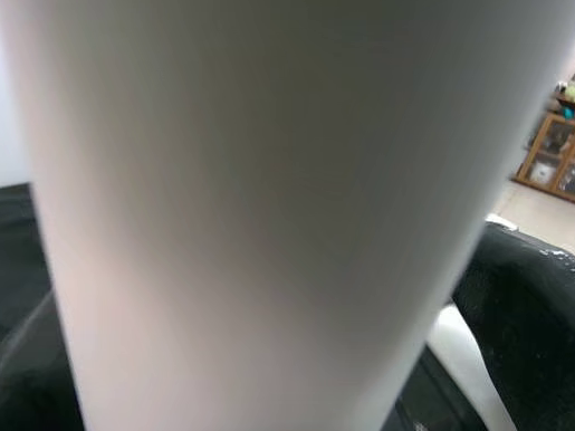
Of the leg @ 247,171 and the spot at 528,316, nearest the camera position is the leg @ 247,171.
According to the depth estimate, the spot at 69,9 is 4 cm from the camera.
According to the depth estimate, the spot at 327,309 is 5 cm from the camera.
